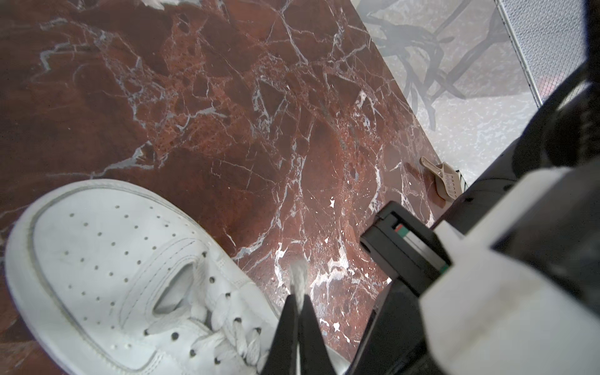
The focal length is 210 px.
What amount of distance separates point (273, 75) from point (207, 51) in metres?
0.085

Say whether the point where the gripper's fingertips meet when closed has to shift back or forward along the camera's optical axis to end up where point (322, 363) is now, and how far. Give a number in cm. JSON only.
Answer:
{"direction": "back", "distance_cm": 3.5}

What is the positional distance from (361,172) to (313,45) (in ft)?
0.718

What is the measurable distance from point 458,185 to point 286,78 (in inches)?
20.94

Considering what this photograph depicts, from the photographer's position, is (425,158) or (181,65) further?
(425,158)

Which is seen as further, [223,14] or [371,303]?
[371,303]

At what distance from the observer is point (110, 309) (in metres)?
0.107

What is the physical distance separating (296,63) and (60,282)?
330mm

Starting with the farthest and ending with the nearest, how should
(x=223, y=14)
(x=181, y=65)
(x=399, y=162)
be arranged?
(x=399, y=162)
(x=223, y=14)
(x=181, y=65)

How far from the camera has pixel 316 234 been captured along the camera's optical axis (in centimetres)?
26.9

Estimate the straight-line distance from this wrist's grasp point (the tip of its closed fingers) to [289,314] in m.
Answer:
0.016

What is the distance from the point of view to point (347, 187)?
325 mm

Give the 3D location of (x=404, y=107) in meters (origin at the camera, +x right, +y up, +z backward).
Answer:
(0.263, 0.186, -0.525)

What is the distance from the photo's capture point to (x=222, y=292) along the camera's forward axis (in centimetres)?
12.4

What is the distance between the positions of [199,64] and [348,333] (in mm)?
343

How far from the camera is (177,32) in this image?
0.221 metres

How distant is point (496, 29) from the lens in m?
0.446

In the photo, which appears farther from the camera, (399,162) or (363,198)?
(399,162)

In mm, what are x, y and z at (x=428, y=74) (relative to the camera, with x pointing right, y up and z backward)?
(342, 275, -551)

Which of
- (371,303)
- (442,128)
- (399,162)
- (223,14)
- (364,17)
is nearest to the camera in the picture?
(223,14)

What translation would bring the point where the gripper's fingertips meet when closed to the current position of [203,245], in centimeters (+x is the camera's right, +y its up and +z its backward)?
(-5.8, 1.7, -3.6)

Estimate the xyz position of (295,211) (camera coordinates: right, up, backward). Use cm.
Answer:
(-0.4, -2.8, -25.8)

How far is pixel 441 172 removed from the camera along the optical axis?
0.509 m

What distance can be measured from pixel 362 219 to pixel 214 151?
0.232m

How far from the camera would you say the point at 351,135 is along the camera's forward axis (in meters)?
0.364

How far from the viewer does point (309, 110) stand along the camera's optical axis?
0.315 meters

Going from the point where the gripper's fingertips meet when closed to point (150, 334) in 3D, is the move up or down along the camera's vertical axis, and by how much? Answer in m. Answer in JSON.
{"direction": "down", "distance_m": 0.021}
